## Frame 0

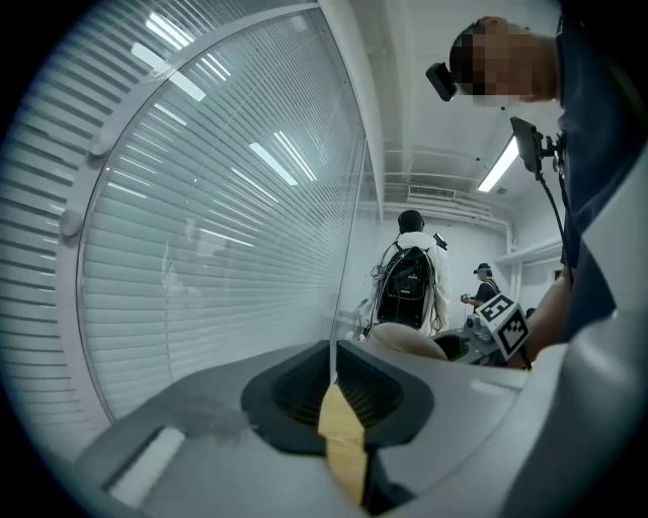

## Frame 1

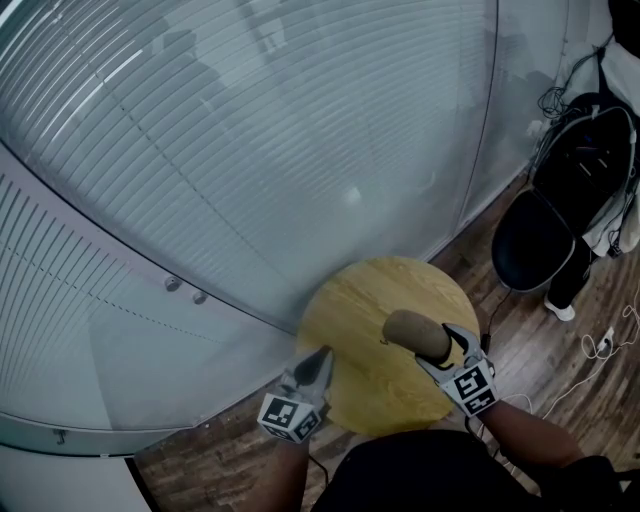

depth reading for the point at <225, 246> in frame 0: 30 centimetres.
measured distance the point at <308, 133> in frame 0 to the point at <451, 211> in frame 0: 301 centimetres.
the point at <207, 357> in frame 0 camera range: 27 centimetres.
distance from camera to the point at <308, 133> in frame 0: 48 centimetres.
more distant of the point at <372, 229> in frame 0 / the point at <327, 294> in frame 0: The point at <372, 229> in frame 0.
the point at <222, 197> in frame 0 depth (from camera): 27 centimetres.
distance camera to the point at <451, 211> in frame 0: 231 centimetres.
